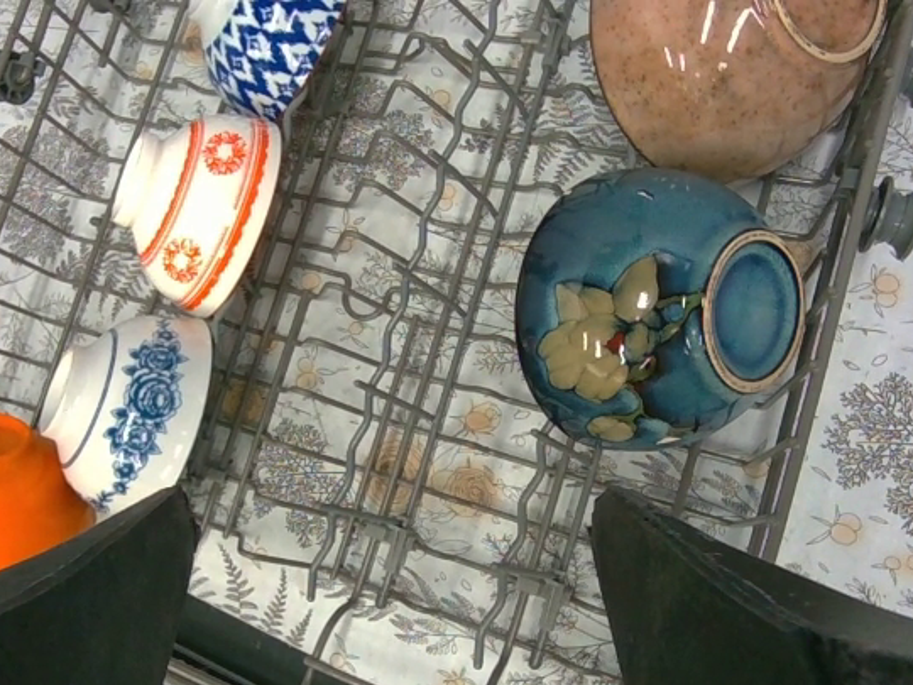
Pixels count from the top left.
### Is the gripper located left or right of the dark blue glazed bowl at 658,286 in the camera view? Return JSON.
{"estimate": "left"}

### Along the camera's axes, how far is it from the dark blue glazed bowl at 658,286 to the speckled pink-brown bowl at 727,75 in each of left/right, up/down and forward/back? [cm] Positive means left and up and forward. Return JSON.
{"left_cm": -3.6, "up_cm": 8.7, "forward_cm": 2.3}

